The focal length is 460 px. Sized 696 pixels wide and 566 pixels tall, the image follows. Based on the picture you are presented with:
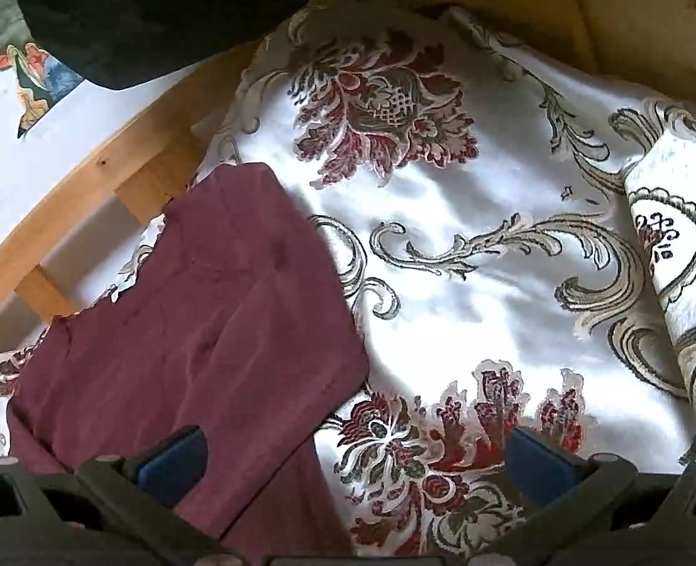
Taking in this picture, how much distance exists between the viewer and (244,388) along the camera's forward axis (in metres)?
0.31

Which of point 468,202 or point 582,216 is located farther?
point 468,202

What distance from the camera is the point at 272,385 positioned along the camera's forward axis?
30.1cm

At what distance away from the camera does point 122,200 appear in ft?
1.72

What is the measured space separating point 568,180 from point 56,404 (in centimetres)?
49.8

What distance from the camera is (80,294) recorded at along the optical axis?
1.823 feet

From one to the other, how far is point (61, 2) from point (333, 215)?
266mm

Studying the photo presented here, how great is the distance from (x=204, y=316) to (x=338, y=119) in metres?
0.19

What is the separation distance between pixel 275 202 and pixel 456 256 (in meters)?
0.14

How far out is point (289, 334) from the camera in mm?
314

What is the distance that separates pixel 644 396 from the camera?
148 millimetres

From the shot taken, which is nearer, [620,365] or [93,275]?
[620,365]

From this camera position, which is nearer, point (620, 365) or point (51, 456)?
point (620, 365)

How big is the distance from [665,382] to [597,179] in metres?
0.16

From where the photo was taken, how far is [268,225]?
33.2 centimetres

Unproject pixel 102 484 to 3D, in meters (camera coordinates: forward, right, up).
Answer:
(0.073, -0.047, -0.037)

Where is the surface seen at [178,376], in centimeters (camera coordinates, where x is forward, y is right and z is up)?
(34.8, -13.5, -7.3)

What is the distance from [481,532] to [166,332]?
0.982 feet

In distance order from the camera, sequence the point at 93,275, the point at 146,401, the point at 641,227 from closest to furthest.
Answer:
the point at 641,227 < the point at 146,401 < the point at 93,275

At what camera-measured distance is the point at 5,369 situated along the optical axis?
1.644 ft

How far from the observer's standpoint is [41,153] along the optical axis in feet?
1.68

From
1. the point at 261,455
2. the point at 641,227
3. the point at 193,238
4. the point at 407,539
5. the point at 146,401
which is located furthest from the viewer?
the point at 193,238

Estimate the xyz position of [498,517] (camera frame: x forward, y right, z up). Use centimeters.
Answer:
(19.0, 7.1, -10.9)
